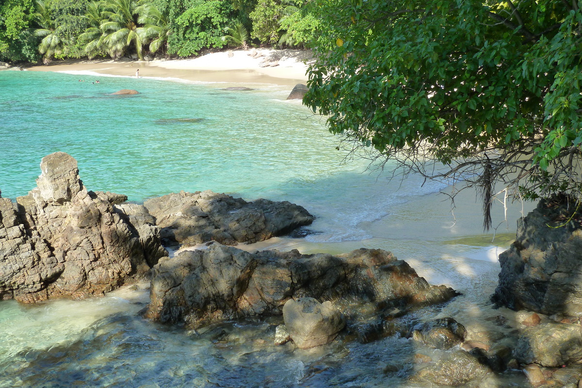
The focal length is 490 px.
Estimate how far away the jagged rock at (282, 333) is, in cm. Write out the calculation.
Edge pixels: (281, 324), (281, 344)
True size ≈ 22.6 cm
Size in the image = 344 - 324 = 20 px
Distance = focal length * true size / size in the image = 490 * 22.6 / 20 = 553.7 cm
